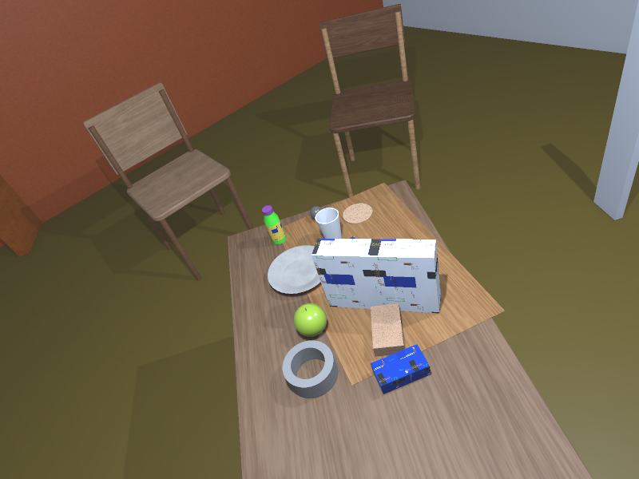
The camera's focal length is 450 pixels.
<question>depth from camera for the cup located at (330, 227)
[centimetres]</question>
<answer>Roughly 123 cm from the viewpoint.</answer>
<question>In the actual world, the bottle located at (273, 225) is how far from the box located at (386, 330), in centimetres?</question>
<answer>Estimated: 47 cm.</answer>
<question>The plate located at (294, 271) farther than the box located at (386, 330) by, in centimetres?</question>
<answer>Roughly 24 cm farther from the camera.</answer>
